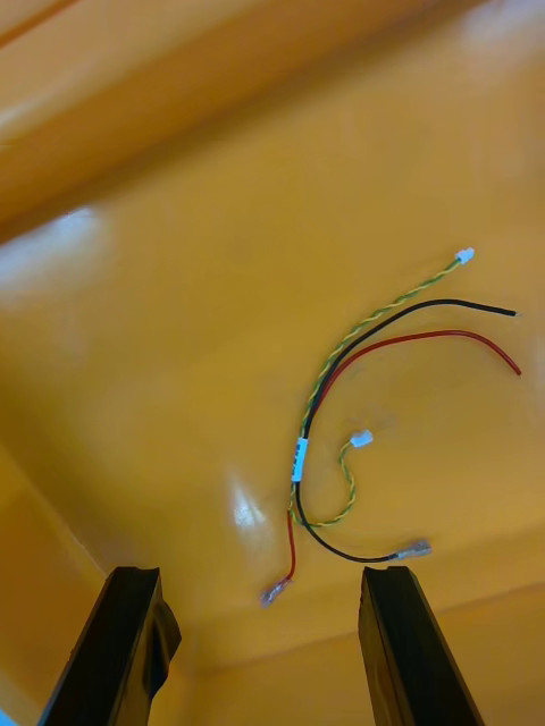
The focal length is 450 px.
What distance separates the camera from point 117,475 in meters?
0.21

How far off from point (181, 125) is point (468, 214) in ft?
0.35

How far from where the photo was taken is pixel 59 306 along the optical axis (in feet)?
0.59

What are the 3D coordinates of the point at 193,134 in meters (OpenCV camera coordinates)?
(-0.024, -0.078, 0.153)

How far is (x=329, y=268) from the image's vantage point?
0.17 meters

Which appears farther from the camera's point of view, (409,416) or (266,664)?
(266,664)

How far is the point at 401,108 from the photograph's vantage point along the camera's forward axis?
0.15 meters

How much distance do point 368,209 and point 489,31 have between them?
6.3 centimetres

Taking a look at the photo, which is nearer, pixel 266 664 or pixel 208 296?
pixel 208 296

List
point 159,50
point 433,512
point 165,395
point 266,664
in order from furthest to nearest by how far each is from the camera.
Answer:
point 266,664 > point 433,512 > point 165,395 > point 159,50

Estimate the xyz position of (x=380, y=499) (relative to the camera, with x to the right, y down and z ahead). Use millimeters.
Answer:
(57, 66, 214)

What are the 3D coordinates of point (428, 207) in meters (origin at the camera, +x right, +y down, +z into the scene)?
(0.060, -0.056, 0.161)

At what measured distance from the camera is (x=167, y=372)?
7.45 inches

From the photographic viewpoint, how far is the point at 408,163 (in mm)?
155

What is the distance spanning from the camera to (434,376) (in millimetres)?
188

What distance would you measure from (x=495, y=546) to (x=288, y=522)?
10.7 cm

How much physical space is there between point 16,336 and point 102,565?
0.13 metres

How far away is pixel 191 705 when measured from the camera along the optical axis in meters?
0.26

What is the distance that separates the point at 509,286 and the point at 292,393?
0.10 metres

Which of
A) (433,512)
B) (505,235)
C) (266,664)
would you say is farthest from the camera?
(266,664)

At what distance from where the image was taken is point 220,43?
100mm

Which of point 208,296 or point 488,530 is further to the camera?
point 488,530

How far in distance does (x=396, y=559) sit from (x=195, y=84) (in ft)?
0.74
